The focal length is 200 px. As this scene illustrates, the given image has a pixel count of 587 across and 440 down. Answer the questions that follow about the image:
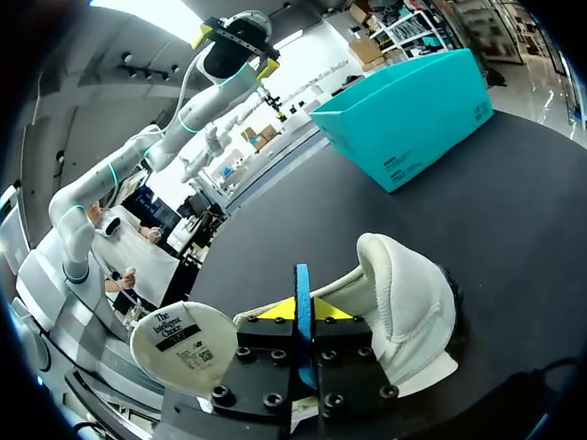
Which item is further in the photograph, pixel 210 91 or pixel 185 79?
pixel 210 91

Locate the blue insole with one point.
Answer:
[302, 275]

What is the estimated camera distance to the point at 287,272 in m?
0.310

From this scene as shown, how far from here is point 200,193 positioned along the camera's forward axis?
6.810 ft

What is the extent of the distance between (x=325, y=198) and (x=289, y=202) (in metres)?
0.139

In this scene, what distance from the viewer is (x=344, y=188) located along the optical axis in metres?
0.372

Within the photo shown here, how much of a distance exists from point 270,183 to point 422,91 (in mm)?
707

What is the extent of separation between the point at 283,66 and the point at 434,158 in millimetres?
4684

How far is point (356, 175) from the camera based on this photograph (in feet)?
1.239

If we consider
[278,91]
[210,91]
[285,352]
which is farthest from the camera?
[278,91]

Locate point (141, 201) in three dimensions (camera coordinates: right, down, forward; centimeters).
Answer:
(-212.6, -27.1, 214.5)

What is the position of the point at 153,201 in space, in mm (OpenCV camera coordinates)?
(-2035, -277, 2313)

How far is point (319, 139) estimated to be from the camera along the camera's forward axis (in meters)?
1.076

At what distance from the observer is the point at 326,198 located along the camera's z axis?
1.296ft

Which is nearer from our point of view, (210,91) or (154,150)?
(210,91)

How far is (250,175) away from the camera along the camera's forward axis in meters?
1.520

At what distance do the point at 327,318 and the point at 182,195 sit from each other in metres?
5.843

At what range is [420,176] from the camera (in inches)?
9.59
